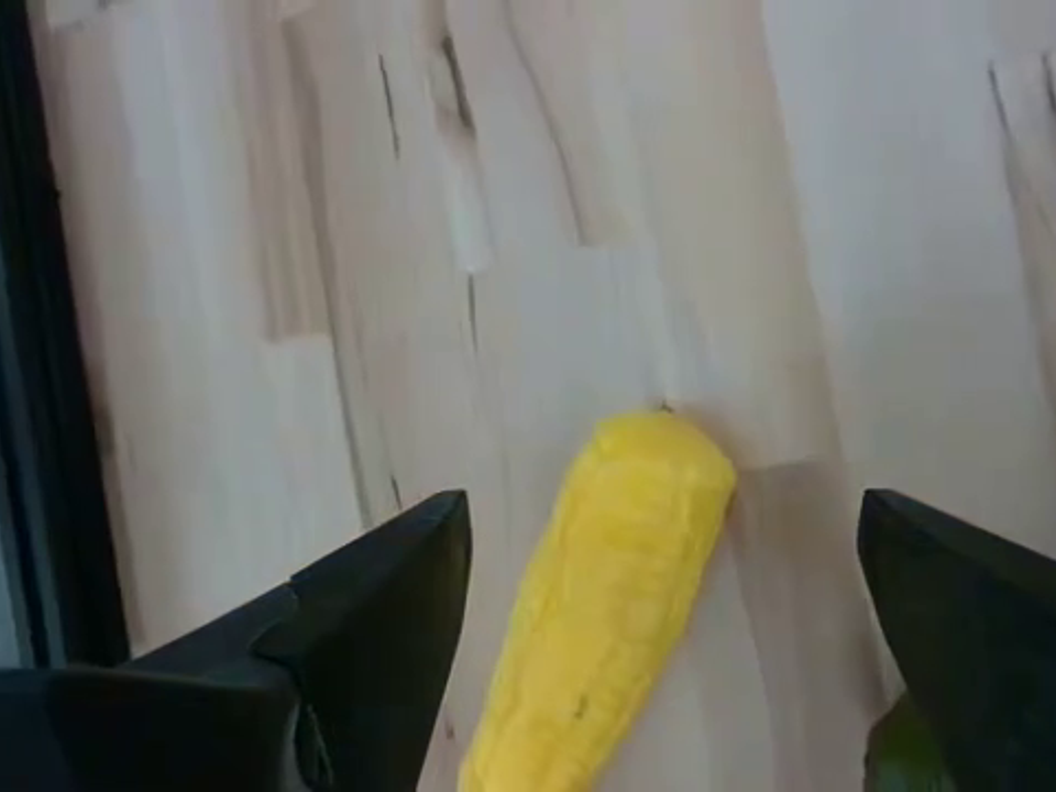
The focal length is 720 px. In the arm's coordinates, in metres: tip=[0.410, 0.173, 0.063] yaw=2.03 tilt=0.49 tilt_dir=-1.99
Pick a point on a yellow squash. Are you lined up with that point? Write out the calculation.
Yellow squash: at (614, 573)
Spot straight below the gripper: (703, 504)
Offset right in the picture ≈ -0.017 m
Offset up in the picture ≈ -0.014 m
Picture right, in the arm's axes = (cos(yaw), sin(yaw)) = (cos(2.03), sin(2.03)) = (-0.443, 0.896)
Picture up, in the arm's axes = (-sin(yaw), cos(yaw)) = (-0.896, -0.443)
Move = offset right × picture right + offset up × picture up = -0.017 × (-0.443, 0.896) + (-0.014) × (-0.896, -0.443) = (0.020, -0.009) m
New position = tip + move = (0.410, 0.173) + (0.020, -0.009) = (0.430, 0.164) m
Distance to move = √(0.020² + (-0.009)²) = 0.022 m
Lined up (within 0.02 m)? 0.022 ≥ 0.02, so no
